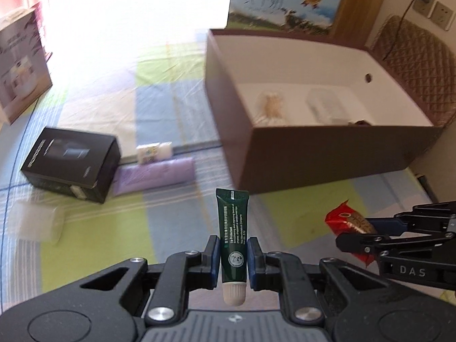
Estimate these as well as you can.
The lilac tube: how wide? approx. 1.2 in
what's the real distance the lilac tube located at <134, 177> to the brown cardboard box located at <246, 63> approx. 11.0 in
